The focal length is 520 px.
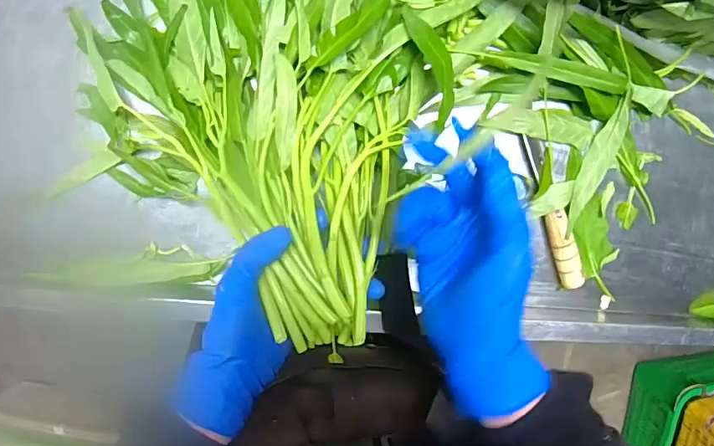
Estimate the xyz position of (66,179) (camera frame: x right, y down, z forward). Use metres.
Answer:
(-0.284, -0.051, 0.452)

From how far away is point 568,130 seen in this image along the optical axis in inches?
18.56

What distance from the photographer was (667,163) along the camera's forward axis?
1.629 ft

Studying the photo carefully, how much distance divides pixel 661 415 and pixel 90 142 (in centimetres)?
146.2

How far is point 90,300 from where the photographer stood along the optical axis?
46.7 cm

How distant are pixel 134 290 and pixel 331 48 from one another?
0.962 feet

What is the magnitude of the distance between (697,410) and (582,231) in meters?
0.939

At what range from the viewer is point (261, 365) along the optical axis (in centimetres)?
35.3

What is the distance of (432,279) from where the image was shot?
31.3 cm

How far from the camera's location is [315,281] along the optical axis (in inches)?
14.23

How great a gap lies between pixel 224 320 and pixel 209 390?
51 millimetres

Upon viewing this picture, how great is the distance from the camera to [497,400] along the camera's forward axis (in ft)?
0.936

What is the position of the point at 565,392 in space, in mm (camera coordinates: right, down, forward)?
(140, 109, 311)

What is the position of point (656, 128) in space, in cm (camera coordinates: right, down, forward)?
(32.4, -11.2, 49.0)

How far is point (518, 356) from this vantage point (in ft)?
0.955

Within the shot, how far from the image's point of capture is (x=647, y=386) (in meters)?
1.254
